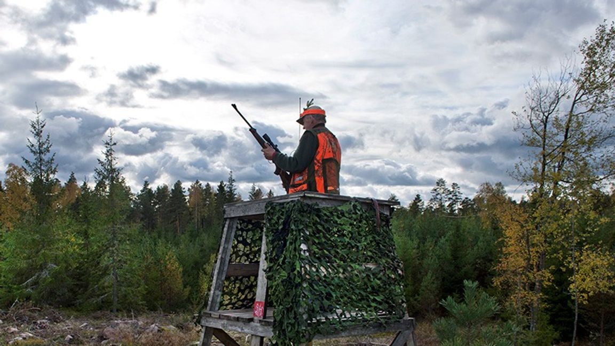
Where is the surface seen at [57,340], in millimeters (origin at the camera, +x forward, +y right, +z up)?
(11891, -5405, -3636)

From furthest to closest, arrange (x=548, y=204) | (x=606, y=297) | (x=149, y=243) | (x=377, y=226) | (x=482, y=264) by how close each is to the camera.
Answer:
(x=149, y=243) > (x=482, y=264) > (x=606, y=297) > (x=548, y=204) > (x=377, y=226)

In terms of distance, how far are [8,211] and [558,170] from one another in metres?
40.0

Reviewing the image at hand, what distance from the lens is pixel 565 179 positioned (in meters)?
19.9

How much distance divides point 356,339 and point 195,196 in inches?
2176

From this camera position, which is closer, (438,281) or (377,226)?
(377,226)

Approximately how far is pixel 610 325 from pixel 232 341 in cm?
2267

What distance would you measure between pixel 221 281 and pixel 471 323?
329 cm

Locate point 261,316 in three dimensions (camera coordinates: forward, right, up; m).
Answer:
(6.45, -0.54, -1.68)

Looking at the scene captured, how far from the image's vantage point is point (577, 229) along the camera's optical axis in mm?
23703

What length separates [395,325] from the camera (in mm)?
6746

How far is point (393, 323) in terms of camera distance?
6707mm

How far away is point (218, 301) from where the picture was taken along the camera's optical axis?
24.4ft

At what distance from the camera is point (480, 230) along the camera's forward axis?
32344 mm

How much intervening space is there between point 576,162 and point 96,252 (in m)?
21.0

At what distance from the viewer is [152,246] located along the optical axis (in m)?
32.2

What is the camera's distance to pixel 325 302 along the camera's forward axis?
596cm

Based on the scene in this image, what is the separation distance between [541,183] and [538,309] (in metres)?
4.92

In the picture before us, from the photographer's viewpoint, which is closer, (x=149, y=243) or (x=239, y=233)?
(x=239, y=233)

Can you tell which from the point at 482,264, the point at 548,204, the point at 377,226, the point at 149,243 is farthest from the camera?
the point at 149,243

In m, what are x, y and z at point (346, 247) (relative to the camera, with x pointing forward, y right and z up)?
(6.57, 0.47, -0.89)

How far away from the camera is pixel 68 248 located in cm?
2436
